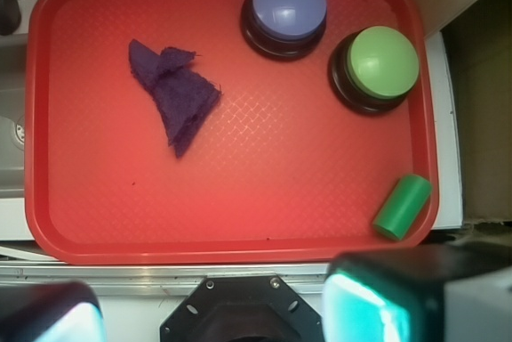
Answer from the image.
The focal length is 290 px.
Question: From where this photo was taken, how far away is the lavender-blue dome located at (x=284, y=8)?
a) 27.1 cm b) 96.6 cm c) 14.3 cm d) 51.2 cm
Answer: a)

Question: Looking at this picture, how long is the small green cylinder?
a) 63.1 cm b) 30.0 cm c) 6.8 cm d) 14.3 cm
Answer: c)

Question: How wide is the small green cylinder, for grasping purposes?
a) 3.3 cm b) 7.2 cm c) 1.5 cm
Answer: a)

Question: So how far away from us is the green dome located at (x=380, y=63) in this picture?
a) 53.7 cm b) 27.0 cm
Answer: b)

